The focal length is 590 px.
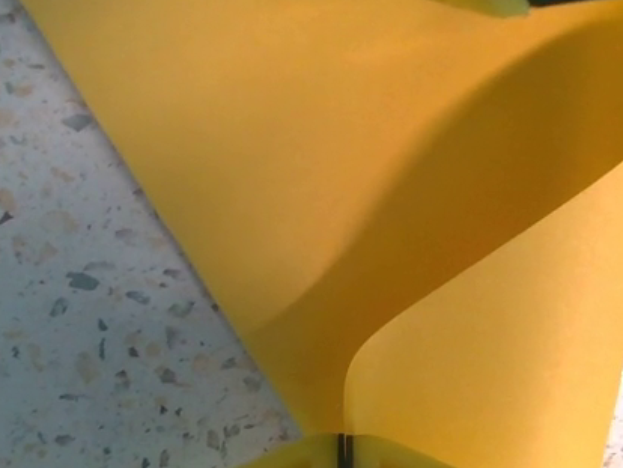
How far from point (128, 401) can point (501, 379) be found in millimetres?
64

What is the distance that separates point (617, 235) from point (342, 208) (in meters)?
0.05

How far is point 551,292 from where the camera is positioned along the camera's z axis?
9.7cm

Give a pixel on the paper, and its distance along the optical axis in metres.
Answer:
(354,161), 0.101 metres

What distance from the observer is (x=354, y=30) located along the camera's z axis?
9.9 centimetres

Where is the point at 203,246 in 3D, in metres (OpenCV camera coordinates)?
(-0.018, 0.002, 0.100)

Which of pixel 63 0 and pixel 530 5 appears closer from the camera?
pixel 530 5

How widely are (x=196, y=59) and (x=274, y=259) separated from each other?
3.5 centimetres

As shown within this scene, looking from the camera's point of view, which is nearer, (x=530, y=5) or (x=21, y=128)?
(x=530, y=5)

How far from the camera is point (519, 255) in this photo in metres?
0.10

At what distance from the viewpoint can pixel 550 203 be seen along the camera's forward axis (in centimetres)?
10.4

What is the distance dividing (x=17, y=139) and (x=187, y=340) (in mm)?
43

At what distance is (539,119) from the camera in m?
0.10

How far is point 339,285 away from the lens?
0.336 ft

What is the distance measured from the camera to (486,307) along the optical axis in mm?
98

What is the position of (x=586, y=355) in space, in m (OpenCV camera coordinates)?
(0.048, 0.021, 0.099)

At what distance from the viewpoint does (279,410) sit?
10.5 centimetres
